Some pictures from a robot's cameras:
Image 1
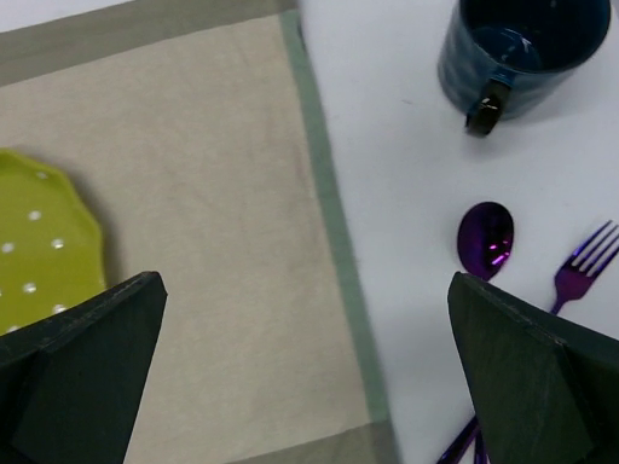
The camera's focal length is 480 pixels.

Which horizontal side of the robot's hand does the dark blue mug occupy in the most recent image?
right

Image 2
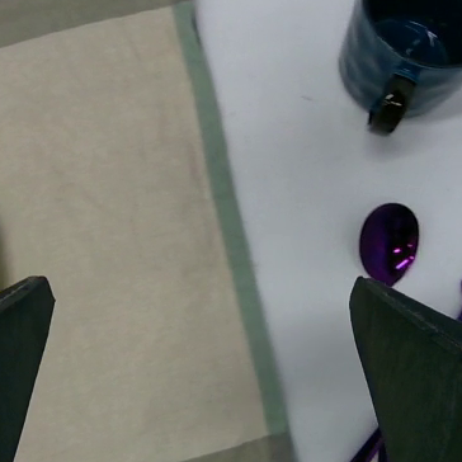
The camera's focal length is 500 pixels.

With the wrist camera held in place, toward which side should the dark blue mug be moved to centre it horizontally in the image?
left

